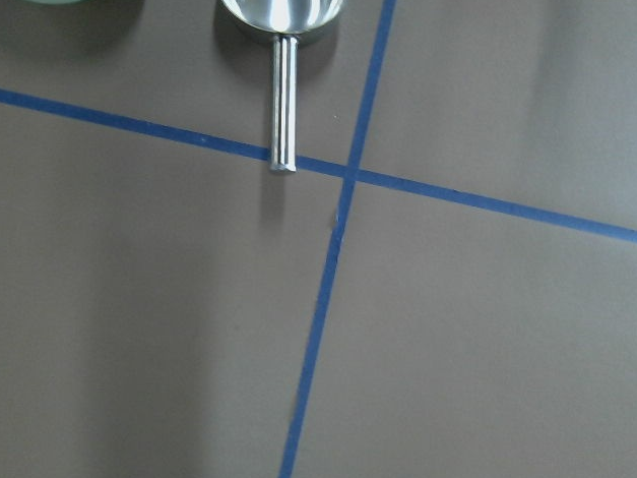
Question: What's the depth of the point at (132, 450) in this frame?
a: 36.0 centimeters
b: 75.1 centimeters
c: 325.4 centimeters
d: 156.3 centimeters
Answer: a

Question: Is the camera more than 20 centimeters away from the point at (268, 345)?
a: Yes
b: No
Answer: a

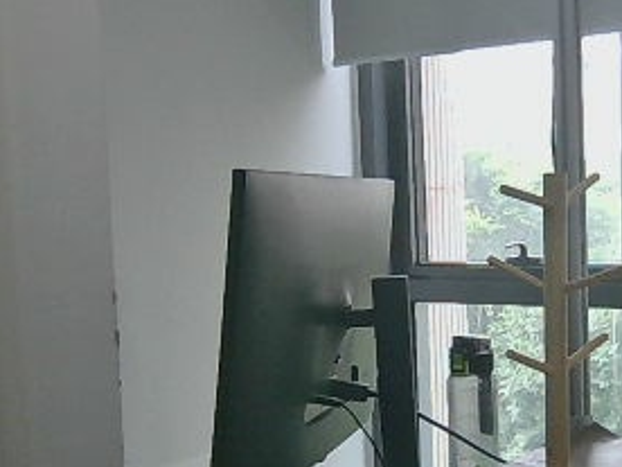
Question: What's the depth of the point at (330, 404) in this frame?
a: 639.1 centimeters
b: 117.7 centimeters
c: 206.9 centimeters
d: 363.6 centimeters
Answer: b

Question: Is the camera more than 370 centimeters away from the point at (30, 215)?
a: No
b: Yes
Answer: a

